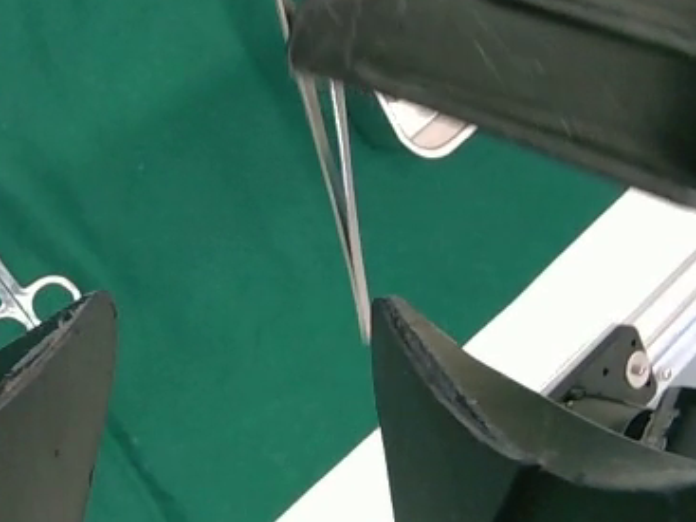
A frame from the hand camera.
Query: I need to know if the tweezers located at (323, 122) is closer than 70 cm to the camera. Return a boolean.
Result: true
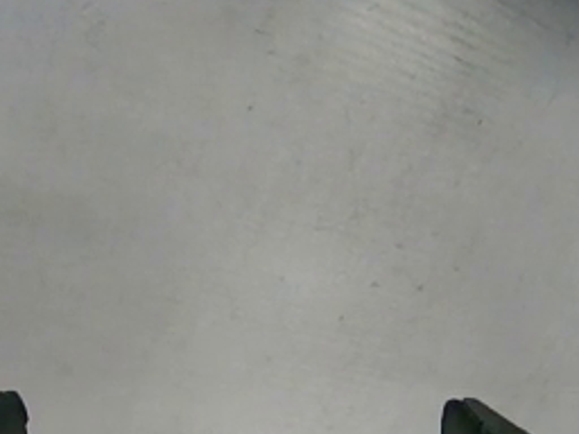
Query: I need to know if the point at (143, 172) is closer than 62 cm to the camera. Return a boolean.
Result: true
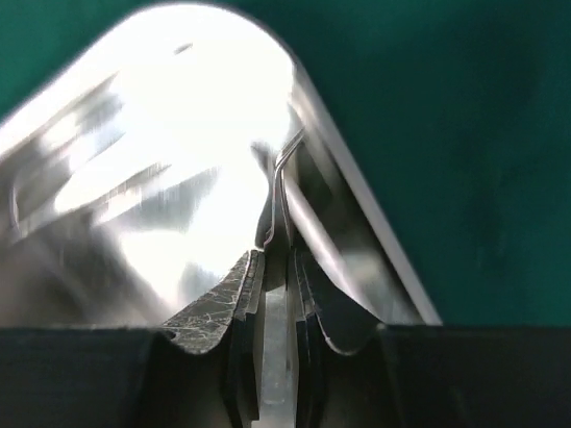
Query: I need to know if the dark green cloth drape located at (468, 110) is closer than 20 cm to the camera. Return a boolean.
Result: true
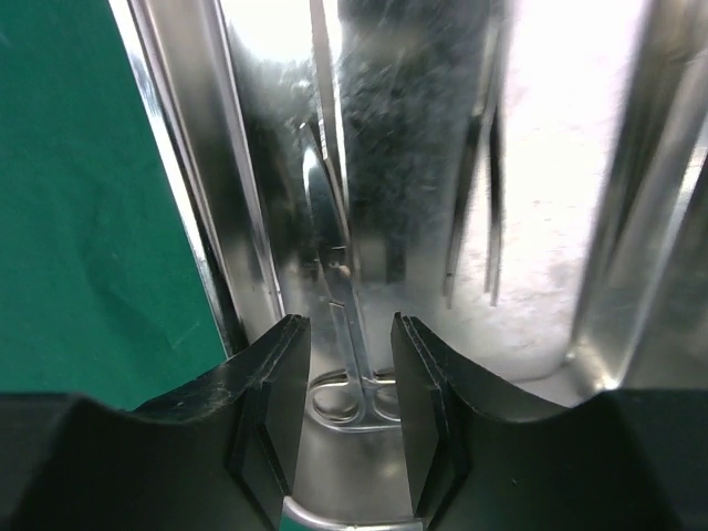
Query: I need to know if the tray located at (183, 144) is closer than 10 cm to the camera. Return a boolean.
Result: false
